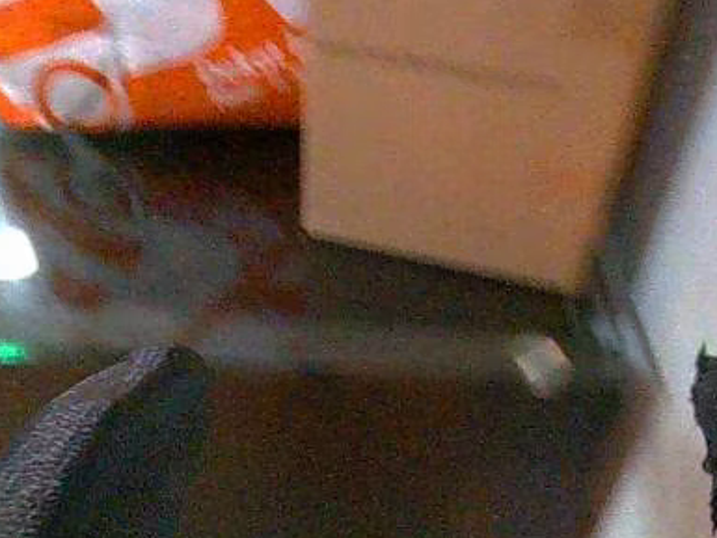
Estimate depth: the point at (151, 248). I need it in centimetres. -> Around 44.6 centimetres.
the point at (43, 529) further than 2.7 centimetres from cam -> Yes.
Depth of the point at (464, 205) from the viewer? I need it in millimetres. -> Around 399 millimetres.
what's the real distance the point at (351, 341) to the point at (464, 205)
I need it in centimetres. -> Around 9.4 centimetres.
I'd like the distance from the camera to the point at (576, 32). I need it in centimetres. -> Around 32.9 centimetres.
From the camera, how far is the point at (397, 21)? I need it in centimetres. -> Around 35.4 centimetres.
